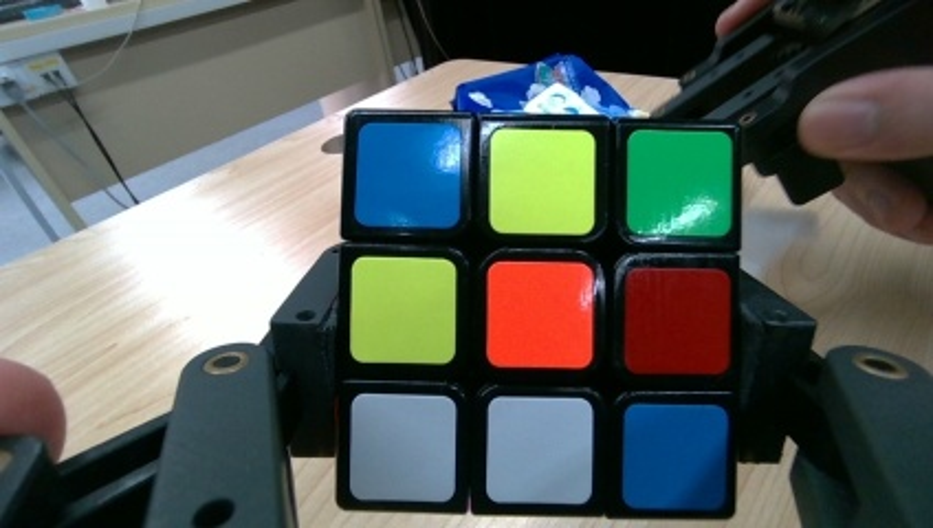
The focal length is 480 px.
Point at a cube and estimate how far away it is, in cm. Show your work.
Location: (540, 315)
Edge pixels: (335, 309), (735, 319)
Size in the image = √((735 − 335)² + (319 − 309)²) = 400 px
Actual size ≈ 5.8 cm
Distance from the camera = focal length × actual size ÷ size in the image = 480 × 5.8 ÷ 400 = 7.0 cm
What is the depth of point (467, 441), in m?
0.07
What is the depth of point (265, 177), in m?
0.43
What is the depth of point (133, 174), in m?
1.35
